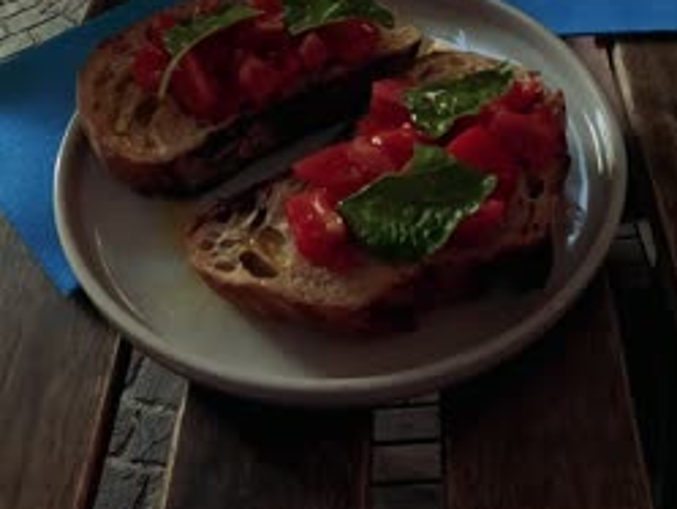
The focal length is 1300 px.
Out of the white ceramic plate and the blue paper napkin near 31,123, which one is the farther away? Answer in a sentence.
My answer is the blue paper napkin.
